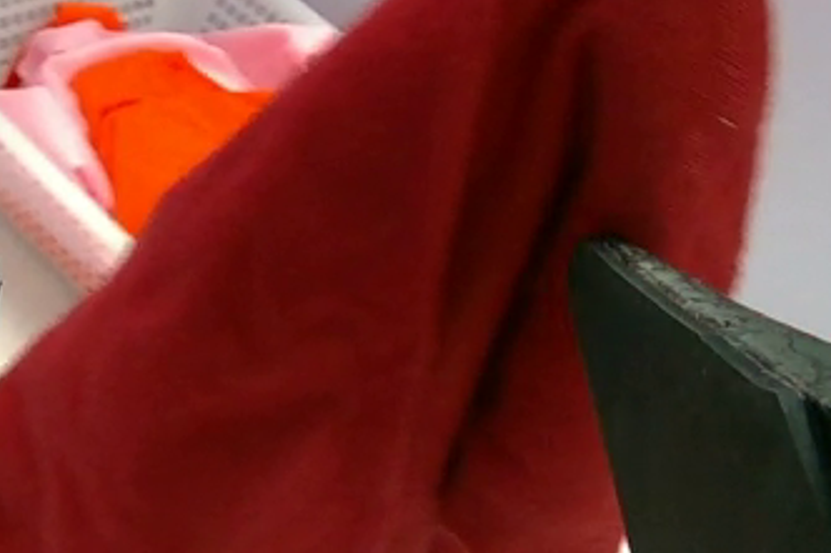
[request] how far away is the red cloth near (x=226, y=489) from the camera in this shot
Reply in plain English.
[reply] In camera coordinates, the red cloth has a depth of 16.6 cm.
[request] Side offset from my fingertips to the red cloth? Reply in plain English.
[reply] In the left-right direction, the red cloth is displaced from the claw by 0.9 cm left.
